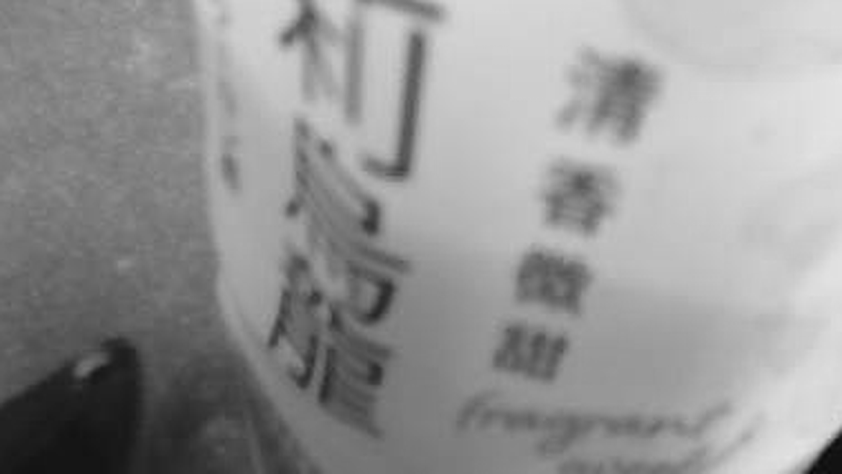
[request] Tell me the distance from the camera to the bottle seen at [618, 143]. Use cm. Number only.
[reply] 5.2
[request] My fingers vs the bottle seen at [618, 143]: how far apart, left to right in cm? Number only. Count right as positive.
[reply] 0.7
